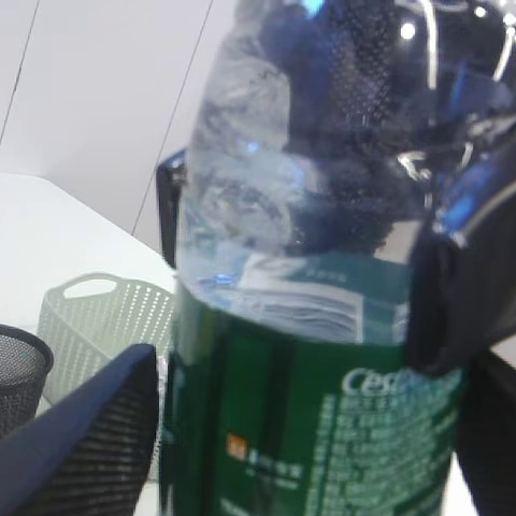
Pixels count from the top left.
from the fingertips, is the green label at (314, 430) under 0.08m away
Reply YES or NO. YES
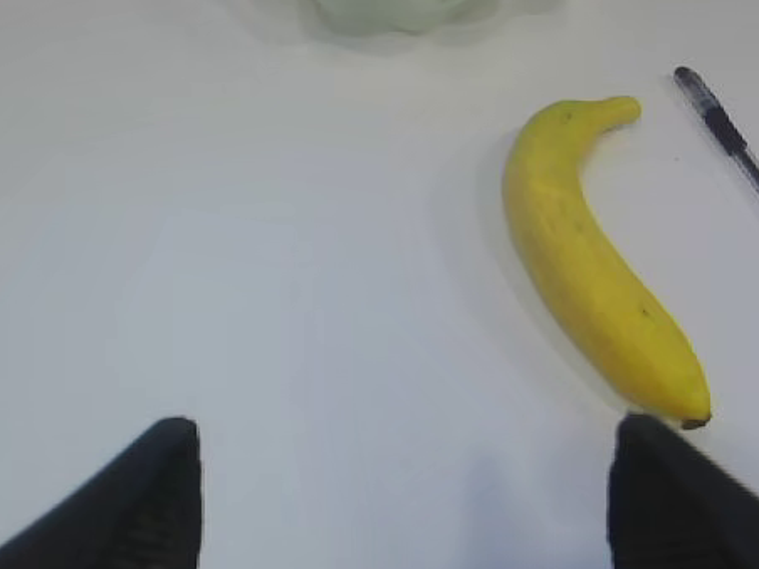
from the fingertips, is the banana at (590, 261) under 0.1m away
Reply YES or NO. NO
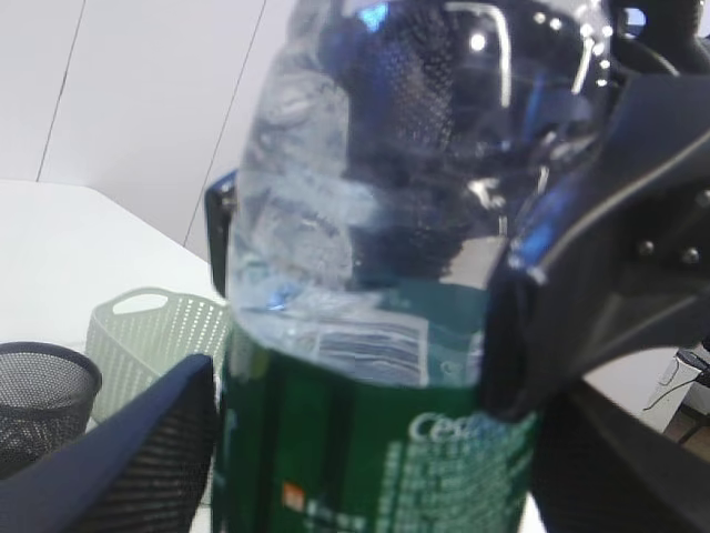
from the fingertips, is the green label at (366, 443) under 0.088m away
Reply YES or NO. YES
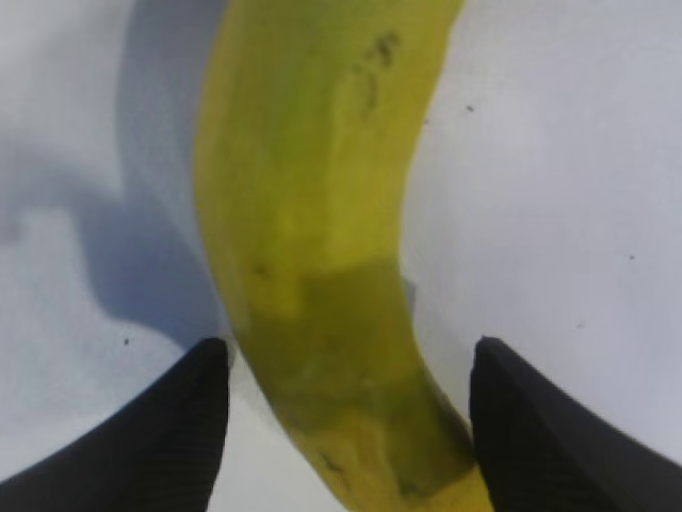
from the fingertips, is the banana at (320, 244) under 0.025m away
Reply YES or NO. NO
